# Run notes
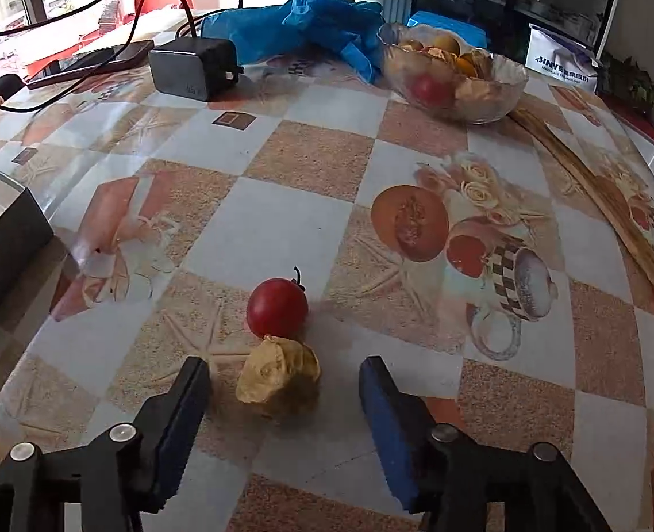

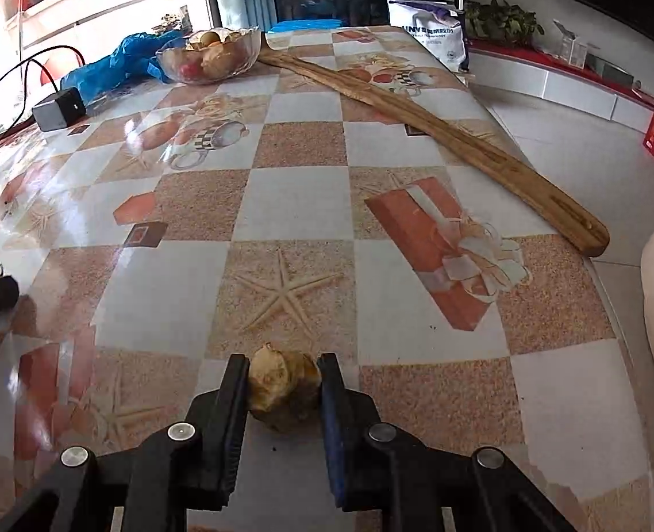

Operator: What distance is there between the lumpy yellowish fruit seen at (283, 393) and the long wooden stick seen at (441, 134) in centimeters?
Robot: Looks like 20.2 centimetres.
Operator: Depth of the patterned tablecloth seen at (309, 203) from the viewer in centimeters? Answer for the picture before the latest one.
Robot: Somewhere near 17.3 centimetres.
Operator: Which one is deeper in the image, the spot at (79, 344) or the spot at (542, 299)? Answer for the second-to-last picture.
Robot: The spot at (542, 299), I'd say.
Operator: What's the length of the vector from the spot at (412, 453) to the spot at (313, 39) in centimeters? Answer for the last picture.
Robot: It comes to 53.0 centimetres.
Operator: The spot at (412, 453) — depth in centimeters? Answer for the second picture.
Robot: I'd say 6.7 centimetres.
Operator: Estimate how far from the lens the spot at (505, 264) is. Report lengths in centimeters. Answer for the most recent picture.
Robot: Around 15.8 centimetres.
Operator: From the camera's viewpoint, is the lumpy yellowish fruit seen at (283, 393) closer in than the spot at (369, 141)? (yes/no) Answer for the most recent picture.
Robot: Yes
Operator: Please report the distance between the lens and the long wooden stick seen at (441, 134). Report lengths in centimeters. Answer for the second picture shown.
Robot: 22.3 centimetres from the camera.
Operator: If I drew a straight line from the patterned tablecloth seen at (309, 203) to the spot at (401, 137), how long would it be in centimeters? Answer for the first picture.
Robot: The distance is about 9.0 centimetres.
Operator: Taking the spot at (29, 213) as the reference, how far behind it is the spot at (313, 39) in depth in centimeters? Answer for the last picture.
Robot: The spot at (313, 39) sits 24.3 centimetres further back.
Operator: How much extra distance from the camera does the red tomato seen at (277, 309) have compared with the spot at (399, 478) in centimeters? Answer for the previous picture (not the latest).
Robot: The red tomato seen at (277, 309) is 4.6 centimetres farther back.
